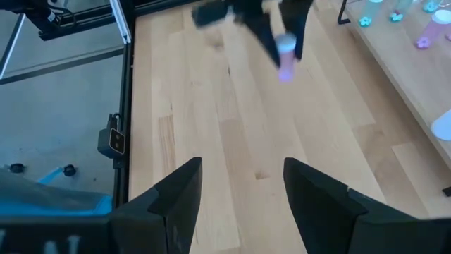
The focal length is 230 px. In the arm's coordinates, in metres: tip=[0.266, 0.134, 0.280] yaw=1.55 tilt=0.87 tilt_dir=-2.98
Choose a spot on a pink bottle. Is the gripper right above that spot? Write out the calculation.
Pink bottle: pixel (285, 39)
Spot straight below the gripper: (270, 220)
Error right in the picture ≈ 0.043 m
Error up in the picture ≈ 0.182 m
Picture right, in the arm's axes = (cos(yaw), sin(yaw)) = (cos(1.55), sin(1.55)) = (0.021, 1.000)
Picture up, in the arm's axes = (-sin(yaw), cos(yaw)) = (-1.000, 0.021)
Move = error right × picture right + error up × picture up = 0.043 × (0.021, 1.000) + 0.182 × (-1.000, 0.021) = (-0.181, 0.047) m
Target = tip + move = (0.266, 0.134) + (-0.181, 0.047) = (0.085, 0.181) m
Length of the move = √((-0.181)² + 0.047²) = 0.187 m
Lined up (within 0.02 m)? 0.187 ≥ 0.02, so no
